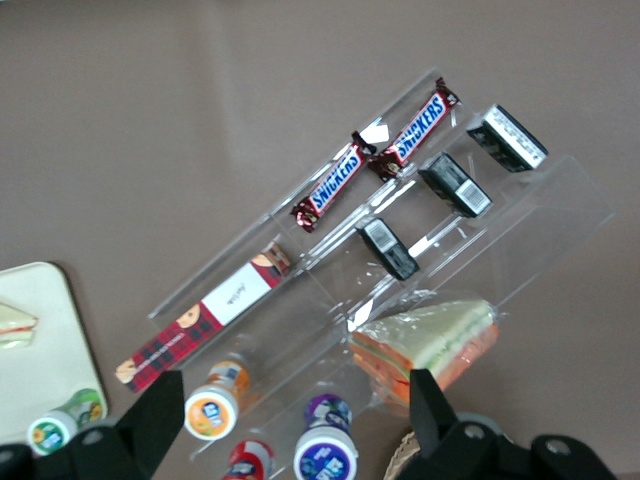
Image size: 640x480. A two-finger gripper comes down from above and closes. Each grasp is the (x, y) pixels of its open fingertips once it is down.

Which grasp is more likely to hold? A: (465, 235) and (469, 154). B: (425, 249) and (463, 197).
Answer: A

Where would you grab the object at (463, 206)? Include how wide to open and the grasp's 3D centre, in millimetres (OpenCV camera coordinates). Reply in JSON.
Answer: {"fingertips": [[434, 204], [468, 170]], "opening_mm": 51, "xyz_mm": [139, -58, 421]}

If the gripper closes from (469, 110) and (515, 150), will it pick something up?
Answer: No

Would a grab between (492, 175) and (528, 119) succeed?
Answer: Yes

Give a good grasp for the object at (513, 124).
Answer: [[482, 169], [529, 118]]

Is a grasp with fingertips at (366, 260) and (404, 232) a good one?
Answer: Yes

